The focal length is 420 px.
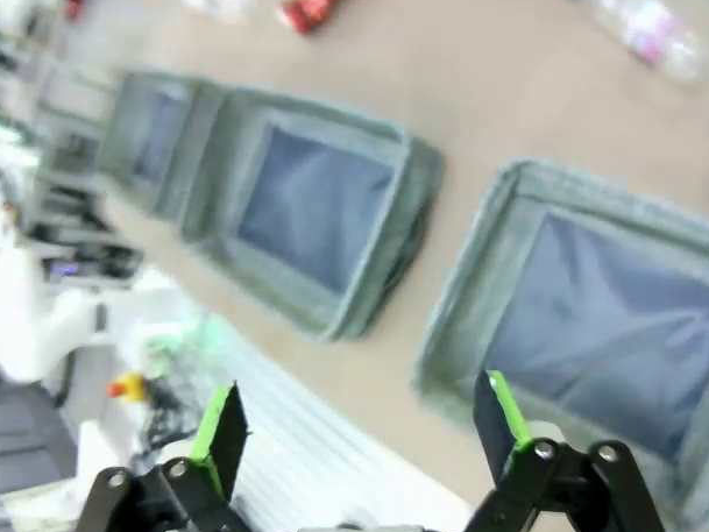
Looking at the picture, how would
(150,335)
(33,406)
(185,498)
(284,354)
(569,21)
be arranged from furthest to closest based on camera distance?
(33,406), (150,335), (284,354), (569,21), (185,498)

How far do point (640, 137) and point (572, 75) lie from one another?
0.304 feet

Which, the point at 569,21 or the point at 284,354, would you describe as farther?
the point at 284,354

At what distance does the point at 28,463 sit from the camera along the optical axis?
252.9cm

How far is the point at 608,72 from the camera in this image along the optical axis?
0.34 metres

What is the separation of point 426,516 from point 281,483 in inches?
10.83

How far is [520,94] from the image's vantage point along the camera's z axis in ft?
1.25

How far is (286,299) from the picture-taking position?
49.0 centimetres

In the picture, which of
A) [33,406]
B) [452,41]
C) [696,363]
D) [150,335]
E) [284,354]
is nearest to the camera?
[696,363]

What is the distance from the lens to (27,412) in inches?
113.64

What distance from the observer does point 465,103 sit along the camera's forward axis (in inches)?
16.32

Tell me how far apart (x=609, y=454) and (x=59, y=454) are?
4.14m

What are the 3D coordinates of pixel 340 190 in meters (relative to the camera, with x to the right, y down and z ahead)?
(-0.016, -0.086, 0.479)

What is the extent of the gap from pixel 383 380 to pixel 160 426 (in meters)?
0.68

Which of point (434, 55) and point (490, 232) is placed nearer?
point (490, 232)

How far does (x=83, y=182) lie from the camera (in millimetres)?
1839

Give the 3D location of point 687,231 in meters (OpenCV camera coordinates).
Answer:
(0.241, -0.028, 0.240)

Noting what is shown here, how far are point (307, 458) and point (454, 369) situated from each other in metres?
0.39

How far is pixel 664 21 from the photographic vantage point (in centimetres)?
26.0

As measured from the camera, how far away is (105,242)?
2204mm

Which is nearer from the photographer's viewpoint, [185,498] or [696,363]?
[185,498]

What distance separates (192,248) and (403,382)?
303 mm

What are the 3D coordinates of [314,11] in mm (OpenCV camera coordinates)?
(-49, -331, 483)
